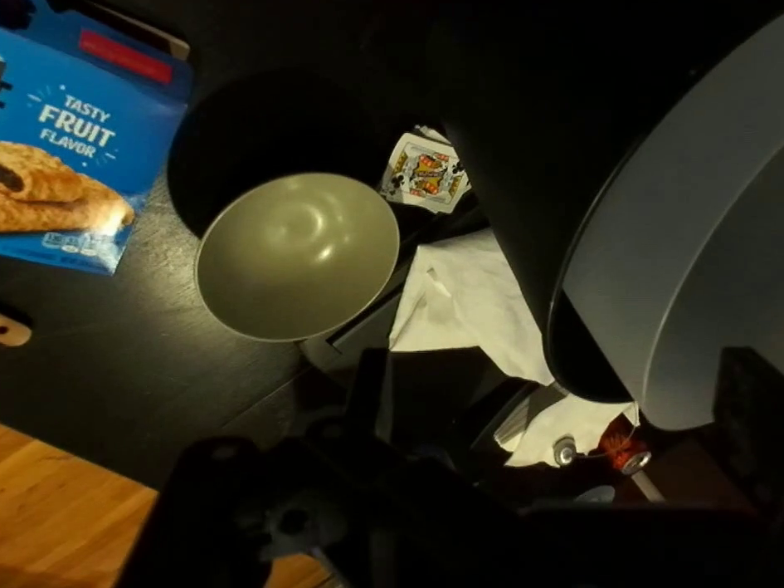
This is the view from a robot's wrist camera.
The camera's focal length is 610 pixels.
Q: is the bowl thinner than 10 centimetres across
A: No.
Q: Need depth of the bowl from the camera. Answer in centimeters.
A: ~54.0 centimetres.
